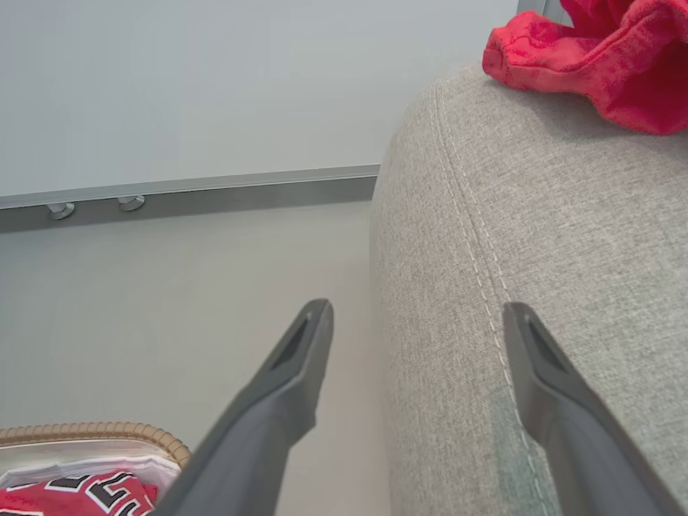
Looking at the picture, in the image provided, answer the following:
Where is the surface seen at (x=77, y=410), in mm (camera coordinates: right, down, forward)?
(-286, 166, 487)

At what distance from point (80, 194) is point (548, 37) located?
0.63 meters

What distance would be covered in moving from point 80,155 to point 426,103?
512 mm

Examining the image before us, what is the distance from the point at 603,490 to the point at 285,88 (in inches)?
21.20

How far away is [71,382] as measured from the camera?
20.15 inches

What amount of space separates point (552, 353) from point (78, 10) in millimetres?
561

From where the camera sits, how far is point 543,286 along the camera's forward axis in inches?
5.26

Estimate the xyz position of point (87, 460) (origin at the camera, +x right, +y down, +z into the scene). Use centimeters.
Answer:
(-18.4, 14.6, 32.1)

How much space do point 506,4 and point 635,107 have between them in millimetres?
389

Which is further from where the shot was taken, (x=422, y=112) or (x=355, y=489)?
(x=355, y=489)

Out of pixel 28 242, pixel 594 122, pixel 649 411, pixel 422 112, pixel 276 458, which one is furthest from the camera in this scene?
pixel 28 242

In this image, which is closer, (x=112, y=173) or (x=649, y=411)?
(x=649, y=411)

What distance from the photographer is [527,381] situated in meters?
0.08

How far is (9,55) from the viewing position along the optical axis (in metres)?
0.49

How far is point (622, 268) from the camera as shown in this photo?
123 mm

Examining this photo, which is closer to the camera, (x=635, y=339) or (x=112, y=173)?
(x=635, y=339)

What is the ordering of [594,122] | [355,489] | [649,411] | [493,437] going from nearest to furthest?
[649,411] → [493,437] → [594,122] → [355,489]

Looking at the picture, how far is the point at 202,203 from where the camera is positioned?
70.6cm

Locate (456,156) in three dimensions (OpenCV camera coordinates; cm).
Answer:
(5.3, -4.7, 19.7)

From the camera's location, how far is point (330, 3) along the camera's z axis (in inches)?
18.26

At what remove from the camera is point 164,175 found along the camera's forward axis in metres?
0.61

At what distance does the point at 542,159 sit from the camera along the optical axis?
0.17 m
